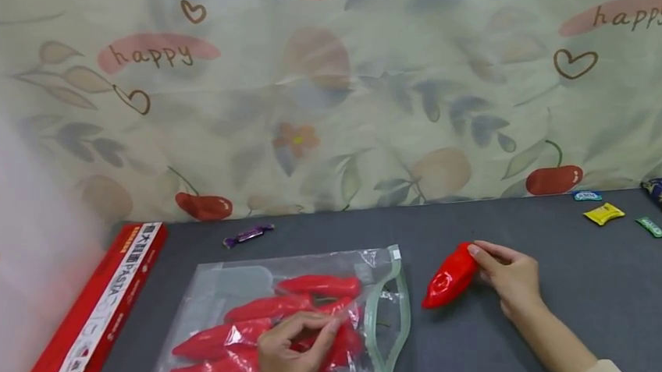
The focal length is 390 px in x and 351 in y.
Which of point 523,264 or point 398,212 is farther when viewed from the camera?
point 398,212

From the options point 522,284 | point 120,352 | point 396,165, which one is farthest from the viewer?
point 396,165

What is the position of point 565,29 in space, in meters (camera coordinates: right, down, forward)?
(0.314, -0.232, 0.488)

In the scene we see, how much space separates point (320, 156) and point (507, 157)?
31.5 centimetres

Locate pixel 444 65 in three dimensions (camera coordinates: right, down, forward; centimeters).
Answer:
(15.9, -18.8, 52.4)

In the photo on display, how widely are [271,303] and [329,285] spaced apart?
8.5cm

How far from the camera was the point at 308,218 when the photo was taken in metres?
0.730

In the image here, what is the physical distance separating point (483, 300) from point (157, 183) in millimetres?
571

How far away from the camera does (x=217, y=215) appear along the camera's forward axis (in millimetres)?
742

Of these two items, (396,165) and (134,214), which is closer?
(396,165)

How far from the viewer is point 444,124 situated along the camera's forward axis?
23.67 inches

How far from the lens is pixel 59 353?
53.2 centimetres

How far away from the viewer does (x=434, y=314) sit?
547 millimetres

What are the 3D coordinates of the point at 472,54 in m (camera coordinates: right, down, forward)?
(0.196, -0.201, 0.512)

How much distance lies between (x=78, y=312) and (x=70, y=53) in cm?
39.5

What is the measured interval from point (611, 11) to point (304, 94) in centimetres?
42.1

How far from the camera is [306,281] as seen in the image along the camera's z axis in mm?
586

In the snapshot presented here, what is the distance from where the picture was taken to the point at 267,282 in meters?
0.610

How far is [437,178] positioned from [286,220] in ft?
0.946

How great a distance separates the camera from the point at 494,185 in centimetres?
69.0

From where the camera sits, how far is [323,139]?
613 mm

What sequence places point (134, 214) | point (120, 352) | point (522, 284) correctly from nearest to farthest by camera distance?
point (522, 284) → point (120, 352) → point (134, 214)

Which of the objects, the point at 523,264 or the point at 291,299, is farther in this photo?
the point at 291,299
